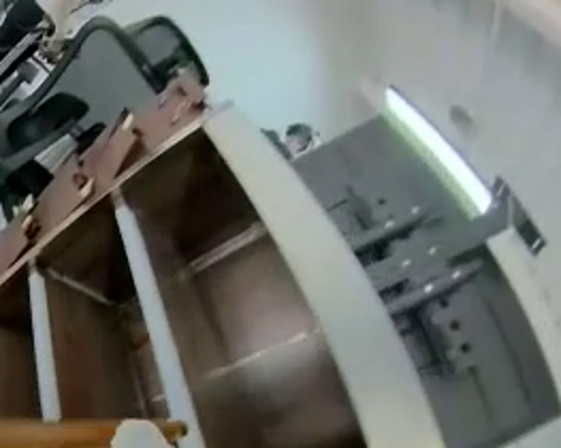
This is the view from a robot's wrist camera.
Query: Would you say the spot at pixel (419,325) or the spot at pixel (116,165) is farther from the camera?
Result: the spot at pixel (419,325)
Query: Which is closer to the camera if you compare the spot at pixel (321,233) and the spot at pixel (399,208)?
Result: the spot at pixel (321,233)
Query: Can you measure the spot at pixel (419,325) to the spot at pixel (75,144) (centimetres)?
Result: 132.5 centimetres
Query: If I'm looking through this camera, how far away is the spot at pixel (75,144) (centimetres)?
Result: 110.7 centimetres
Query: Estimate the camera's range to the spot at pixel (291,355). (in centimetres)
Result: 84.6 centimetres
